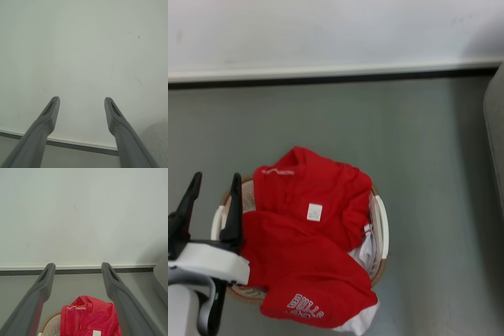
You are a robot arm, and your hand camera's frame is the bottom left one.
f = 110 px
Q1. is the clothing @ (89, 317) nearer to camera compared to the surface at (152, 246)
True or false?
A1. True.

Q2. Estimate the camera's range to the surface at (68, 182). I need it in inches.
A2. Looks like 15.4in.

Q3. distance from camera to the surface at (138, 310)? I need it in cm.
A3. 6.2cm or so.

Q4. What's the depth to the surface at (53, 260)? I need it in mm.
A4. The depth is 586mm.

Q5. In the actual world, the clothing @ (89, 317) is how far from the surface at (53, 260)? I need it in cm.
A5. Best guess: 33.6cm.

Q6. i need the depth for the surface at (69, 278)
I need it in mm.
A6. Estimated at 631mm.

